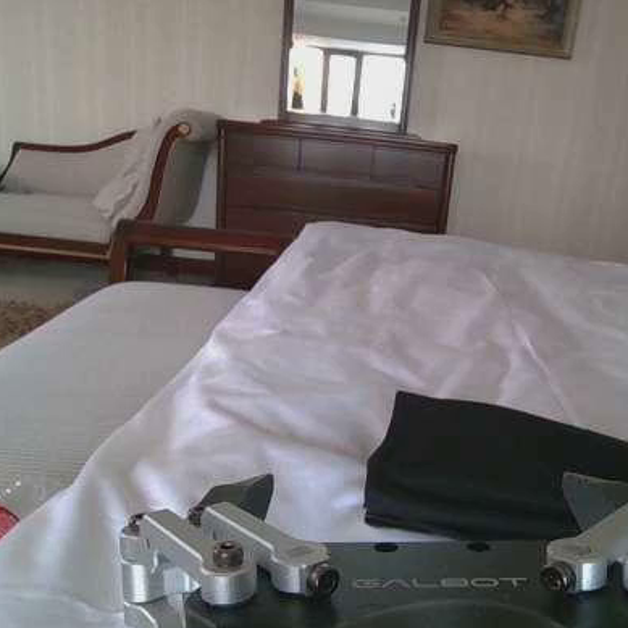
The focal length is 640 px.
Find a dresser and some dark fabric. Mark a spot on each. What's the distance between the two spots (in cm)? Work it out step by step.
Dresser: pixel (288, 175), depth ≈ 312.2 cm
Dark fabric: pixel (470, 470), depth ≈ 48.1 cm
Difference across the image ≈ 105.9 cm
Depth difference = 312.2 − 48.1 = 264.1 cm
Total distance = √(difference across the image² + depth difference²) = √(105.9² + 264.1²) = 284.5 cm
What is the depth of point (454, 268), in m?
1.25
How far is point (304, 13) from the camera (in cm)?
328.6
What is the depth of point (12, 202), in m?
2.99
